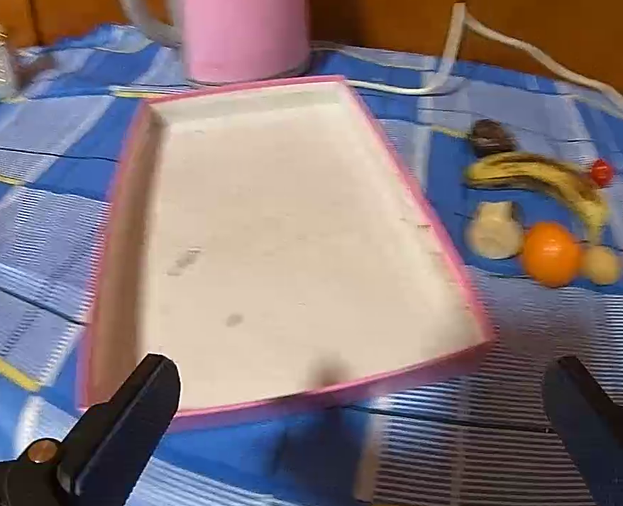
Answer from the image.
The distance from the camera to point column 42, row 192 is 12.8 inches.
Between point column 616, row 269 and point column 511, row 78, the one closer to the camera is point column 616, row 269.
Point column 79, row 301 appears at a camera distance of 9.4 inches.
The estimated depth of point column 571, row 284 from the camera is 9.6 inches.
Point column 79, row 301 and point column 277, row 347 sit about 5.0 inches from each other.
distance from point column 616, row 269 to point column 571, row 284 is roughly 1.3 inches
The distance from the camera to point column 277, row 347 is 8.5 inches.
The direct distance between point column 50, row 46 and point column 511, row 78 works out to 30.1 inches.
